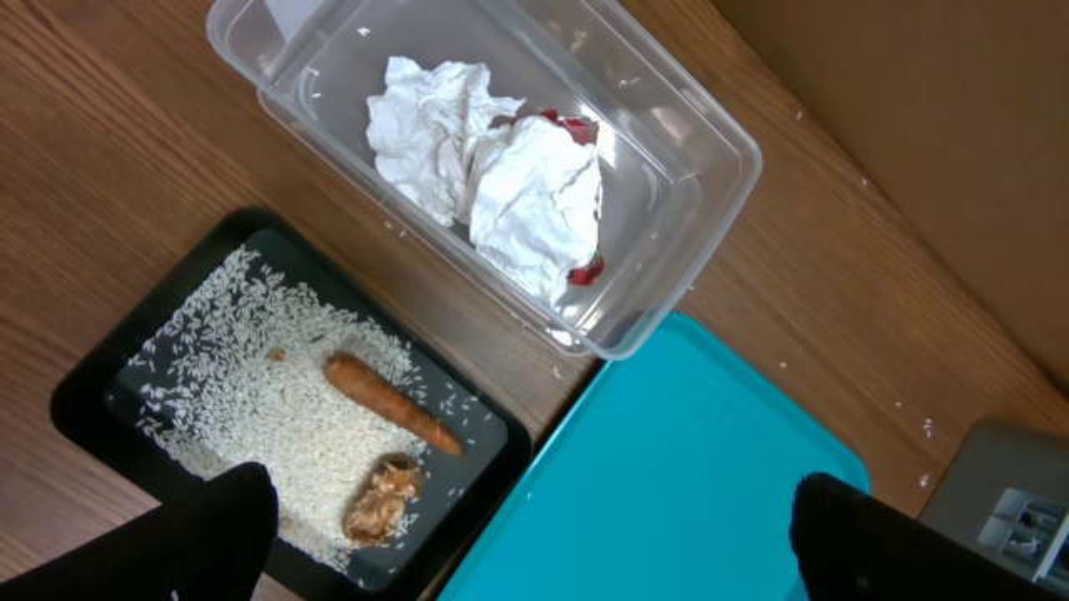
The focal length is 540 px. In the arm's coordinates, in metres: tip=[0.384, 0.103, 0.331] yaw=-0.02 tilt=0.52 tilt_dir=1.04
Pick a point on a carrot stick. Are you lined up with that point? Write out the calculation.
Carrot stick: at (354, 378)
Where the gripper would land: (416, 342)
Offset right in the picture ≈ -0.045 m
Offset up in the picture ≈ -0.023 m
Picture right, in the arm's axes = (cos(yaw), sin(yaw)) = (cos(-0.02), sin(-0.02)) = (1.000, -0.020)
Picture up, in the arm's axes = (-sin(yaw), cos(yaw)) = (0.020, 1.000)
Move = offset right * picture right + offset up * picture up = -0.045 * (1.000, -0.020) + (-0.023) * (0.020, 1.000) = (-0.045, -0.022) m
Target = tip + move = (0.384, 0.103) + (-0.045, -0.022) = (0.339, 0.081) m
Distance to move = sqrt((-0.045)^2 + (-0.022)^2) = 0.050 m
Lined up (within 0.02 m)? 0.050 >= 0.02, so no
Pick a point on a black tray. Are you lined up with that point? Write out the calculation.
Black tray: at (97, 399)
Where the gripper would land: (416, 342)
Offset right in the picture ≈ -0.211 m
Offset up in the picture ≈ -0.038 m
Picture right, in the arm's axes = (cos(yaw), sin(yaw)) = (cos(-0.02), sin(-0.02)) = (1.000, -0.020)
Picture up, in the arm's axes = (-sin(yaw), cos(yaw)) = (0.020, 1.000)
Move = offset right * picture right + offset up * picture up = -0.211 * (1.000, -0.020) + (-0.038) * (0.020, 1.000) = (-0.212, -0.034) m
Target = tip + move = (0.384, 0.103) + (-0.212, -0.034) = (0.172, 0.069) m
Distance to move = sqrt((-0.212)^2 + (-0.034)^2) = 0.215 m
Lined up (within 0.02 m)? 0.215 >= 0.02, so no
